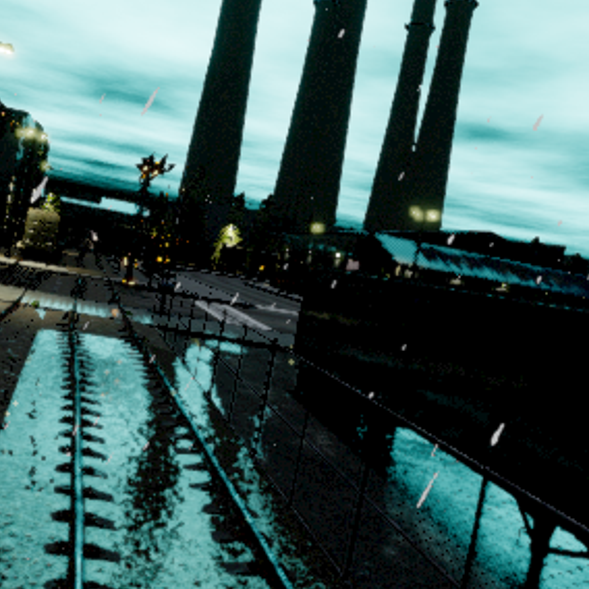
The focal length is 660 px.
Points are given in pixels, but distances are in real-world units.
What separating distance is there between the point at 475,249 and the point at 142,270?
113 ft

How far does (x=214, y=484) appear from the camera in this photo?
379 inches

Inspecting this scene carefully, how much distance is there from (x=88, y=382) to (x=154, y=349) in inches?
251

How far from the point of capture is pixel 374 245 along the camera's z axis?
66.4 m

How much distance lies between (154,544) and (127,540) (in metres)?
0.31

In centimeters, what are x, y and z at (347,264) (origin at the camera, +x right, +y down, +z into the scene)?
(508, -337, 7145)

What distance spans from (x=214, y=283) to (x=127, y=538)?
71881 mm

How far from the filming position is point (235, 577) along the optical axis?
719 cm

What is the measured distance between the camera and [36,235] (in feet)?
163

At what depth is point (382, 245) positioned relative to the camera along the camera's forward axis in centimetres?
6401

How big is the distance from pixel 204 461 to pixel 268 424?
4970mm

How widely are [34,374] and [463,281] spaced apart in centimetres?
6015

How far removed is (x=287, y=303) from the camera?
64.9 meters

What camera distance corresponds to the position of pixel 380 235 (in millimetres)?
66564

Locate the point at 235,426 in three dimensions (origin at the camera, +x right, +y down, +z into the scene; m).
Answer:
(-1.31, 2.71, 14.02)

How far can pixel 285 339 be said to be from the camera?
31.2 meters

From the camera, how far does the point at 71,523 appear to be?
7.27 metres

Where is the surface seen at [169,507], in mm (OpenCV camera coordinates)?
(-1665, 2730, 8602)
